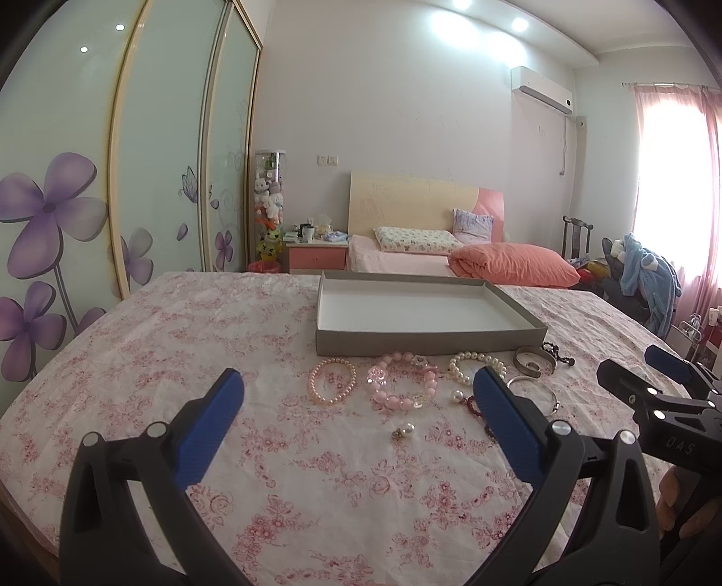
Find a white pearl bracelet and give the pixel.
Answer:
(479,357)

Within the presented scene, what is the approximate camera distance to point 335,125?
2.00 meters

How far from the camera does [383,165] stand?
2.17m

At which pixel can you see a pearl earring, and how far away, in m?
(404, 431), 0.212 m

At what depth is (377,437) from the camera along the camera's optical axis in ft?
0.68

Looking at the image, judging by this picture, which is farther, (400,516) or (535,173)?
(535,173)

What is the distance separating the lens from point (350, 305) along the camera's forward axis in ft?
1.43

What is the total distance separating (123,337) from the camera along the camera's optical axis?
27.9cm

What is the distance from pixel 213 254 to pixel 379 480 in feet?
5.62

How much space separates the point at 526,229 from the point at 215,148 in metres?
2.90

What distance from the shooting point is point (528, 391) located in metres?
0.26

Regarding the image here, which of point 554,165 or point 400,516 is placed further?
point 554,165

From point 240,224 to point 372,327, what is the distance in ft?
6.71

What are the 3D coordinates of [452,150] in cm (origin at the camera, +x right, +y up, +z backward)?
(83.7, 129.9, -216.0)

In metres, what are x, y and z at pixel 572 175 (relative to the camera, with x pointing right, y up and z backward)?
(2.494, 1.398, -2.305)

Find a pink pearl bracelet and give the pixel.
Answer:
(311, 383)

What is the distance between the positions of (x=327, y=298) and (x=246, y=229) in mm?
2051

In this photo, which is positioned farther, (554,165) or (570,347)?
(554,165)

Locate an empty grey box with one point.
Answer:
(424, 345)

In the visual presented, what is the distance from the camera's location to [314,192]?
2.20 m

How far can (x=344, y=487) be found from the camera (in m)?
0.16

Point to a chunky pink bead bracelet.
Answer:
[401, 400]
